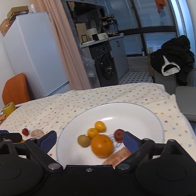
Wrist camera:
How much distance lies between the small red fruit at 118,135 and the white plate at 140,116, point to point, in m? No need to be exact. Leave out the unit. 0.07
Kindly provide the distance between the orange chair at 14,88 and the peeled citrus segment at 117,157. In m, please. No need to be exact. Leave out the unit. 1.31
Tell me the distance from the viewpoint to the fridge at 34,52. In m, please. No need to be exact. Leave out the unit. 0.90
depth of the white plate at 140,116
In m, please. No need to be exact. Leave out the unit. 0.24
